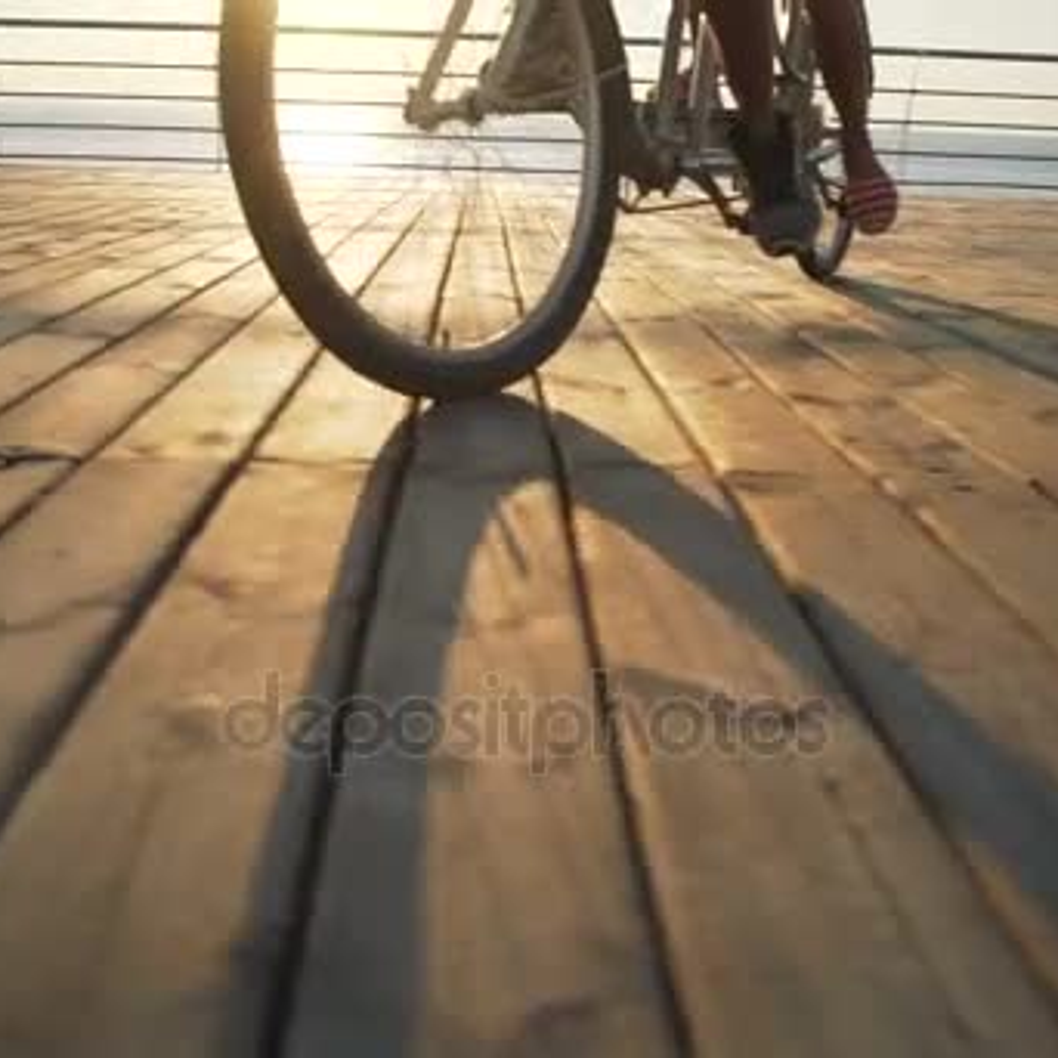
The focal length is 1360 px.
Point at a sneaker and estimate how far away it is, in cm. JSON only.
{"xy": [778, 190], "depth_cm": 216.7}
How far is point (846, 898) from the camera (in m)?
0.81
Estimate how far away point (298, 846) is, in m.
0.83
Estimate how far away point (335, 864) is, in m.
0.82
